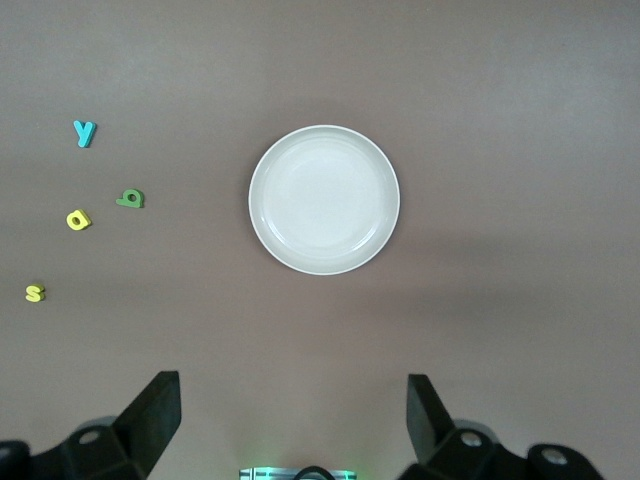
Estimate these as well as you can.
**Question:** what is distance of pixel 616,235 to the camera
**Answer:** 55.2 centimeters.

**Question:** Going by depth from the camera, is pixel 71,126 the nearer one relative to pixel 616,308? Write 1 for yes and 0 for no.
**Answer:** 1

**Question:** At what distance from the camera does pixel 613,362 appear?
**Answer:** About 60.2 centimeters.

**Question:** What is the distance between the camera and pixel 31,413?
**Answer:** Close to 60.6 centimeters.

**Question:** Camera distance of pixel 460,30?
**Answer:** Roughly 48.2 centimeters from the viewpoint.

